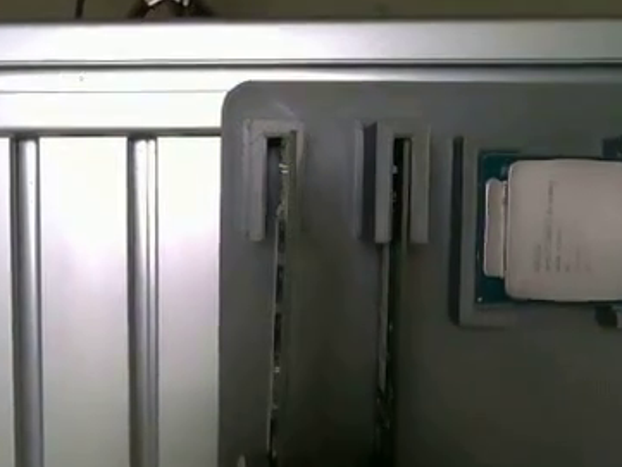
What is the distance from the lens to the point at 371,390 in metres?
0.223

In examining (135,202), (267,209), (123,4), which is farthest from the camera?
(123,4)

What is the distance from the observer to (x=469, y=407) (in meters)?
0.227

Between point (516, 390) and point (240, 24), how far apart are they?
14.8 centimetres

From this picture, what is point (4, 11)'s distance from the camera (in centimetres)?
101.2

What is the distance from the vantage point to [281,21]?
22.2 cm

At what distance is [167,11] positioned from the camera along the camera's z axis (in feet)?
2.273

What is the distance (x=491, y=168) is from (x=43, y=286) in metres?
0.149

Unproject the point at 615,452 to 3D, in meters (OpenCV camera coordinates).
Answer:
(0.097, 0.071, 0.233)

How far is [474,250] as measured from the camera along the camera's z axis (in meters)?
0.215

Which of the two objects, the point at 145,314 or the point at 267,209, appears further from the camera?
the point at 145,314

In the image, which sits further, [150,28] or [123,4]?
[123,4]

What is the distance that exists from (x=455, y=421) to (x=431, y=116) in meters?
0.098

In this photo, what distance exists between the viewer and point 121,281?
22.1cm

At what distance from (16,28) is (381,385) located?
16.7 centimetres

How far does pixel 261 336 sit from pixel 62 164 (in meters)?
0.087

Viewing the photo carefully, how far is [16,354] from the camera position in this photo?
22.0 cm

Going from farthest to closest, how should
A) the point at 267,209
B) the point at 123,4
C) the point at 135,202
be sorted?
the point at 123,4 → the point at 135,202 → the point at 267,209

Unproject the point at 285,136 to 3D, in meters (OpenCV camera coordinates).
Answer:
(-0.008, -0.028, 0.194)

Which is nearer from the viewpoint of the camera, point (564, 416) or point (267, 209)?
point (267, 209)

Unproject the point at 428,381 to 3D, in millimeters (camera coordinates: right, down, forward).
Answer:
(37, 48, 225)

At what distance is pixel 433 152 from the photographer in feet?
0.714
